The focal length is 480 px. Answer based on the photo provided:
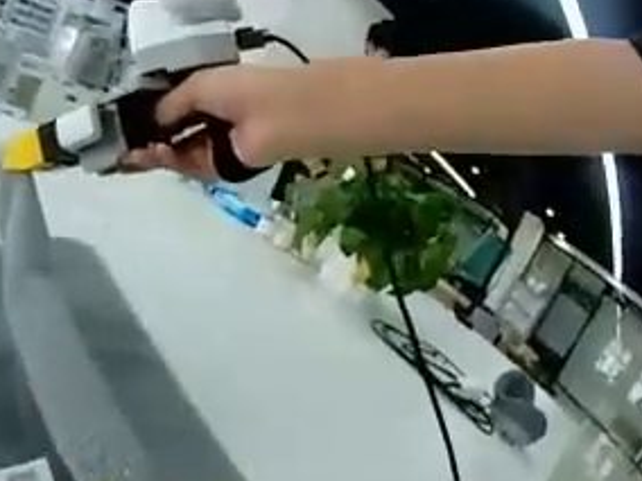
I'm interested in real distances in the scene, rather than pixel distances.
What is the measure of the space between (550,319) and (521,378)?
5569 mm

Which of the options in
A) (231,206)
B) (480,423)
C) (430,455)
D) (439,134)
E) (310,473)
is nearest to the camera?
(439,134)

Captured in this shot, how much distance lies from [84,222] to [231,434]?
0.367 meters

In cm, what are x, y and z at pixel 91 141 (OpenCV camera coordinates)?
(-13.6, -6.3, 26.5)

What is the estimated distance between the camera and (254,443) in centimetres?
33.9

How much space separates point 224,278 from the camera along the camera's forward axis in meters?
0.662

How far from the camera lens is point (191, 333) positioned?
0.448m

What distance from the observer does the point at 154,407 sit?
290mm

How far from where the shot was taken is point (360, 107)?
0.247 metres

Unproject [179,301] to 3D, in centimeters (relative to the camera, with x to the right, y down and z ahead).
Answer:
(-15.2, 6.6, 50.1)

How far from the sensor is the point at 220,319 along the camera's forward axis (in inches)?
20.48

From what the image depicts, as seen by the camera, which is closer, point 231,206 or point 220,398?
point 220,398

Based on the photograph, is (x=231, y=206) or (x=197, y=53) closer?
(x=197, y=53)

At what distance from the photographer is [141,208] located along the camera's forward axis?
2.523ft

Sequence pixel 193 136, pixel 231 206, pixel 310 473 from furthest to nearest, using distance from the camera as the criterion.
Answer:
pixel 231 206
pixel 310 473
pixel 193 136

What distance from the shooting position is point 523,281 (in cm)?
604.0

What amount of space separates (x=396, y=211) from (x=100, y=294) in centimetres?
62.4

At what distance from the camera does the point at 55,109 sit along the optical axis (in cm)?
242.4

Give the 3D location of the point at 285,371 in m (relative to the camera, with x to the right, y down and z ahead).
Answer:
(-0.034, 0.137, 0.494)

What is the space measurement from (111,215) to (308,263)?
1.714 feet

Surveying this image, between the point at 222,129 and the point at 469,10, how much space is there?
4.063 meters

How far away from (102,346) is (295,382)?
22.1cm

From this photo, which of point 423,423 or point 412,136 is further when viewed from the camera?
point 423,423
